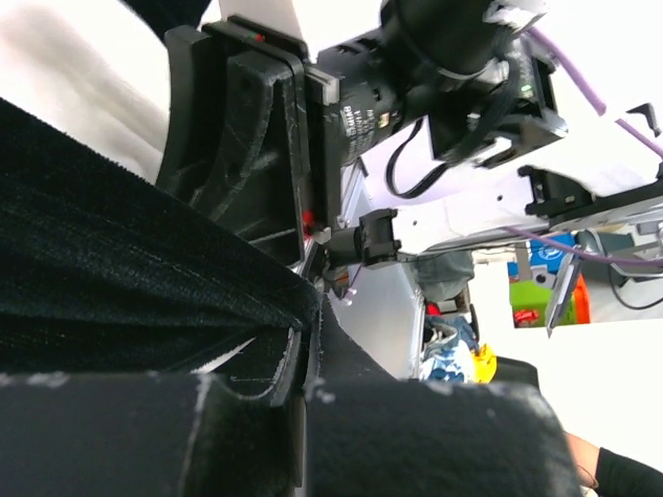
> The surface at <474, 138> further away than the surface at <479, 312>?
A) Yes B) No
B
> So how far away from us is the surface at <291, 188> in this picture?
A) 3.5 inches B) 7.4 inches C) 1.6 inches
B
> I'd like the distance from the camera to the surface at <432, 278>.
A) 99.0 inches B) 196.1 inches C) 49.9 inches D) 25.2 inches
C
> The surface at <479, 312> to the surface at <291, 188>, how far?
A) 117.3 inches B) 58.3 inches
A
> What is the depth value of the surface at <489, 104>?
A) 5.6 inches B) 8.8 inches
B
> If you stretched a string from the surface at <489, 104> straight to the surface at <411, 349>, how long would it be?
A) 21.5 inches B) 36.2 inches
B
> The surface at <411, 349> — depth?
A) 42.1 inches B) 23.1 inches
A
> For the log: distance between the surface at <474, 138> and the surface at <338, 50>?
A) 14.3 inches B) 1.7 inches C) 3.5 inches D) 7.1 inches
C
